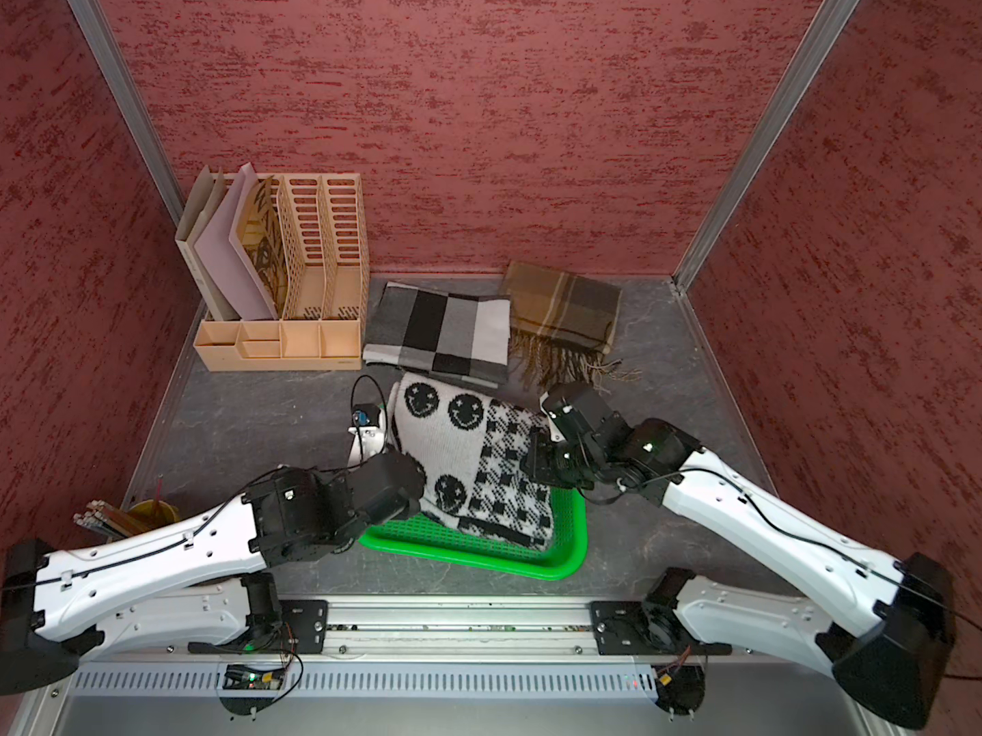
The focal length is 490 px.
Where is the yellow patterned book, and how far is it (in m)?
(260, 238), 1.009 m
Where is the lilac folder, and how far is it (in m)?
(235, 280), 0.990 m
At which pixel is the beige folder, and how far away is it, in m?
(217, 308), 0.993 m
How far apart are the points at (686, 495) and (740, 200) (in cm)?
81.7
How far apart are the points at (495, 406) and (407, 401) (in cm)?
14.9
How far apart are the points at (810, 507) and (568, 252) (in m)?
0.688
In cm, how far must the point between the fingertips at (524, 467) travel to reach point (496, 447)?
5.2
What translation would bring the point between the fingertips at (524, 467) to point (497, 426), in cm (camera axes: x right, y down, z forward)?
-3.9, -5.8, 2.9
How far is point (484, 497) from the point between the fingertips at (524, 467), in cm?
7.9
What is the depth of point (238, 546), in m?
0.453
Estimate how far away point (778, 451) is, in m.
0.944
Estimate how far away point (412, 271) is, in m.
1.269
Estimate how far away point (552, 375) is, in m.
1.049
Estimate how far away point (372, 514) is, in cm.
52.2
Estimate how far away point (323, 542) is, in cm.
48.6
